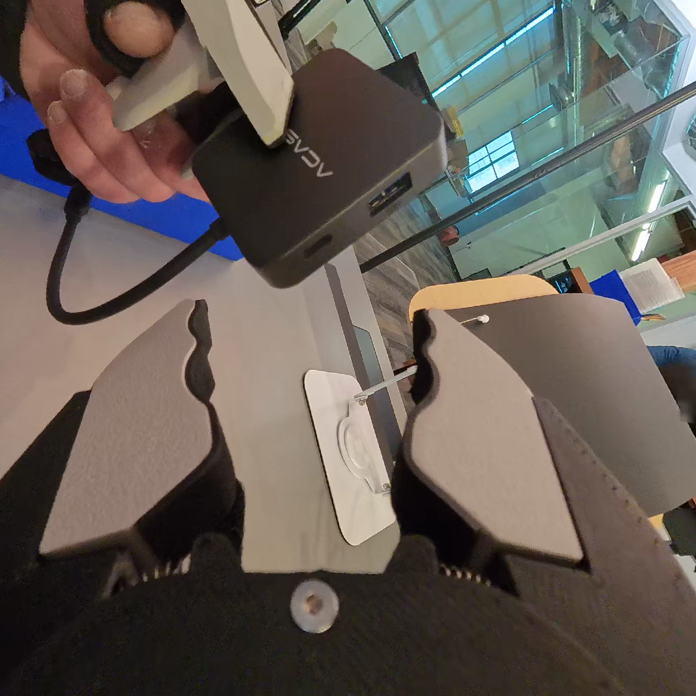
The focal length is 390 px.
The 3D distance between the switch near (316,167) and the point at (553,242) comes to 575 centimetres.
Between the point at (572,178) and the switch near (316,167), the nearer to the camera turns out to be the switch near (316,167).
In the depth comparison of the point at (134,443) and the point at (336,194), the closer one is the point at (134,443).
The point at (456,507) and the point at (134,443) are 6 centimetres apart.
The distance between the lens and the point at (497,350) is 52 centimetres.
